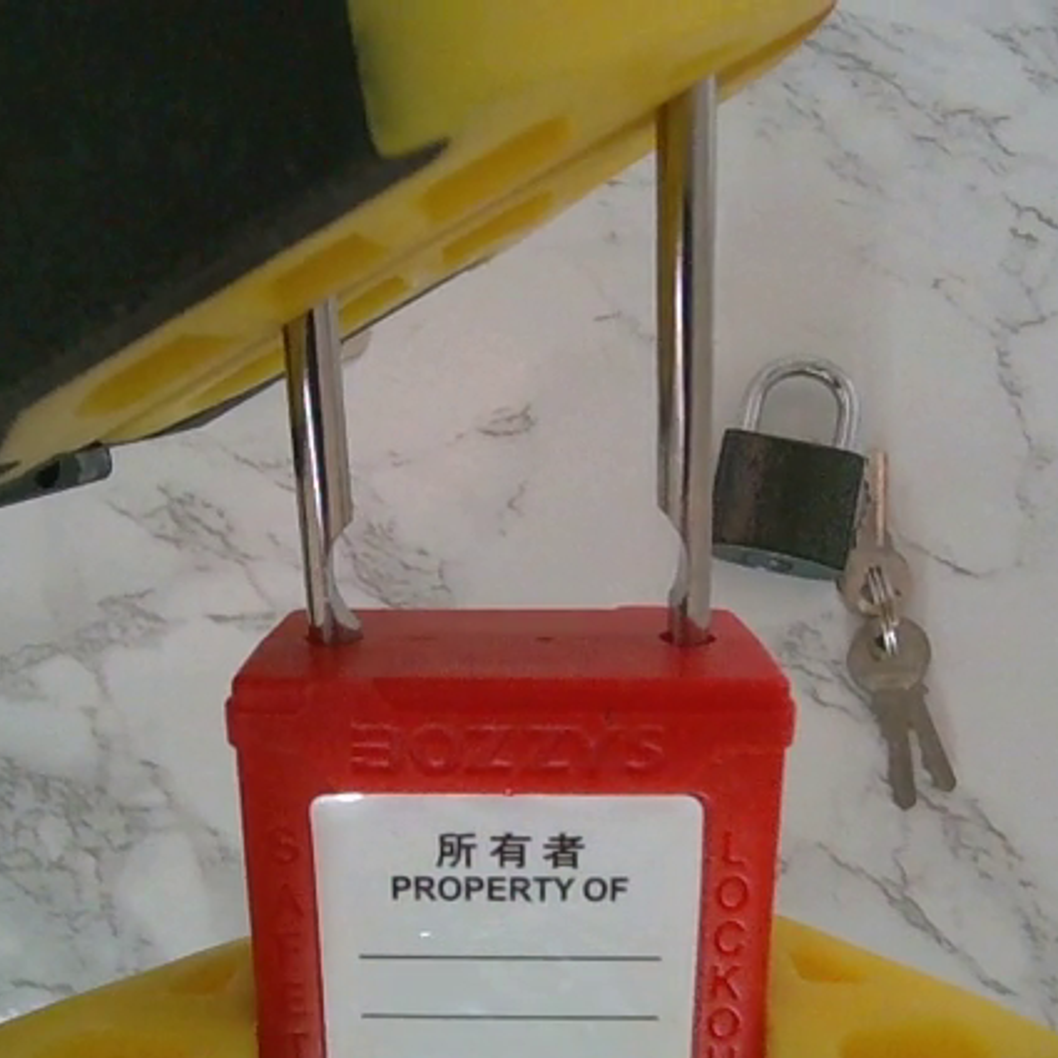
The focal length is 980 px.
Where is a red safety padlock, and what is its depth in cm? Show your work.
Position in the image: (511, 810)
Endpoints: (235, 681), (754, 637)
Size in the image = √((754 - 235)² + (681 - 637)²) = 521 px
True size ≈ 3.9 cm
Distance from the camera = focal length × true size / size in the image = 980 × 3.9 / 521 = 7.3 cm
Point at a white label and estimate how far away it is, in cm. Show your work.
Position in the image: (506, 934)
Endpoints: (324, 973), (695, 973)
Size in the image = 695 - 324 = 371 px
True size ≈ 2.7 cm
Distance from the camera = focal length × true size / size in the image = 980 × 2.7 / 371 = 7.1 cm
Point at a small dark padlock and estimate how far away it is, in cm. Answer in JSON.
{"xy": [787, 496], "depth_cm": 21.4}
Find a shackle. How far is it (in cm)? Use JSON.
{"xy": [688, 123], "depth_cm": 6.3}
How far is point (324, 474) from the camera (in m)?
0.07
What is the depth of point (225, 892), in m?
0.22
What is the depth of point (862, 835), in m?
0.21
